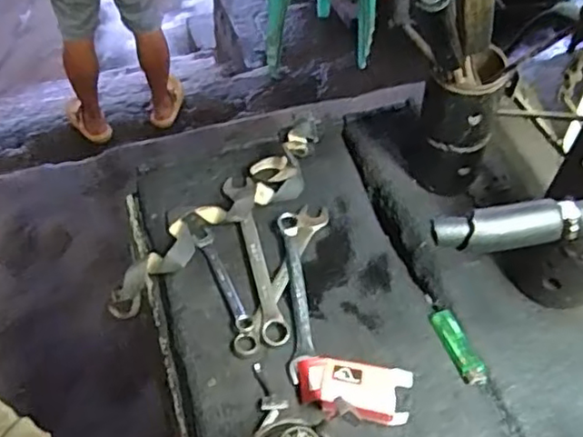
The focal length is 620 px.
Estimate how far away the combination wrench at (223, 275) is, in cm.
68.6
